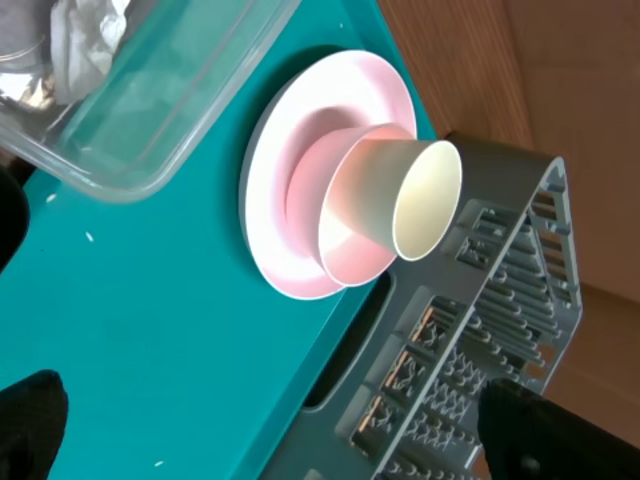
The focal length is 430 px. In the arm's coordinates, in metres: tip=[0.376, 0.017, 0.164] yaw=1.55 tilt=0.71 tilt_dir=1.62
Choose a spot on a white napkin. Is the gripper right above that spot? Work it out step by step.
White napkin: at (88, 20)
Spot straight below the gripper: (48, 201)
Gap right in the picture: about 0.019 m
Gap up in the picture: about 0.080 m
Picture right, in the arm's axes = (cos(yaw), sin(yaw)) = (cos(1.55), sin(1.55)) = (0.021, 1.000)
Picture up, in the arm's axes = (-sin(yaw), cos(yaw)) = (-1.000, 0.021)
Move = gap right * picture right + gap up * picture up = 0.019 * (0.021, 1.000) + 0.080 * (-1.000, 0.021) = (-0.080, 0.021) m
Goal = tip + move = (0.376, 0.017) + (-0.080, 0.021) = (0.296, 0.038) m
Length of the move = sqrt((-0.080)^2 + 0.021^2) = 0.083 m
Lined up (within 0.02 m)? 0.083 >= 0.02, so no
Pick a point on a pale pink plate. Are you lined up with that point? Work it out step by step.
Pale pink plate: at (348, 94)
Spot straight below the gripper: (48, 201)
Gap right in the picture: about 0.204 m
Gap up in the picture: about 0.041 m
Picture right, in the arm's axes = (cos(yaw), sin(yaw)) = (cos(1.55), sin(1.55)) = (0.021, 1.000)
Picture up, in the arm's axes = (-sin(yaw), cos(yaw)) = (-1.000, 0.021)
Move = gap right * picture right + gap up * picture up = 0.204 * (0.021, 1.000) + 0.041 * (-1.000, 0.021) = (-0.037, 0.205) m
Goal = tip + move = (0.376, 0.017) + (-0.037, 0.205) = (0.339, 0.222) m
Length of the move = sqrt((-0.037)^2 + 0.205^2) = 0.208 m
Lined up (within 0.02 m)? 0.208 >= 0.02, so no
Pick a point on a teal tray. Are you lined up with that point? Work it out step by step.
Teal tray: at (186, 352)
Spot straight below the gripper: (48, 201)
Gap right in the picture: about 0.068 m
Gap up in the picture: about -0.127 m
Picture right, in the arm's axes = (cos(yaw), sin(yaw)) = (cos(1.55), sin(1.55)) = (0.021, 1.000)
Picture up, in the arm's axes = (-sin(yaw), cos(yaw)) = (-1.000, 0.021)
Move = gap right * picture right + gap up * picture up = 0.068 * (0.021, 1.000) + (-0.127) * (-1.000, 0.021) = (0.128, 0.065) m
Goal = tip + move = (0.376, 0.017) + (0.128, 0.065) = (0.504, 0.082) m
Length of the move = sqrt(0.128^2 + 0.065^2) = 0.144 m
Lined up (within 0.02 m)? 0.144 >= 0.02, so no
